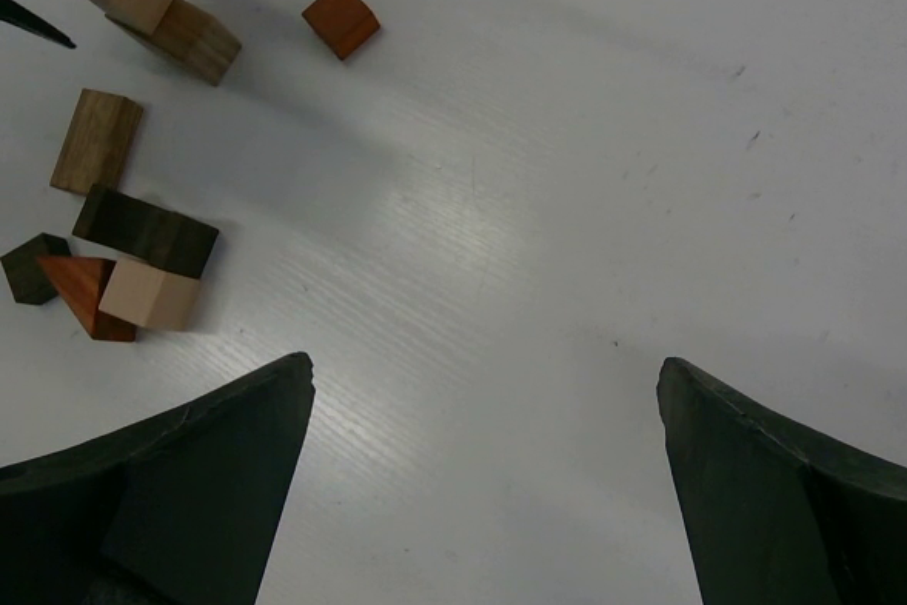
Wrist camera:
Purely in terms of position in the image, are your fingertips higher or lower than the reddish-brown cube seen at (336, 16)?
lower
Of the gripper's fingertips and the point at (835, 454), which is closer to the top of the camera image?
the gripper's fingertips
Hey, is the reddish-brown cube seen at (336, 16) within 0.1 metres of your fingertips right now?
no
